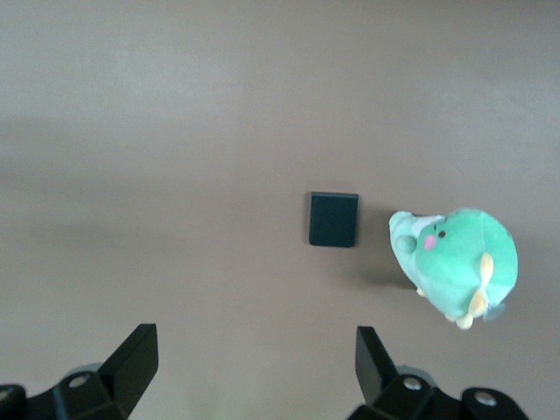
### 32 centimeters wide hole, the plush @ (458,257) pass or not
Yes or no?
Yes

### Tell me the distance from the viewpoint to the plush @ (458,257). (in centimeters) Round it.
Approximately 35 centimeters.

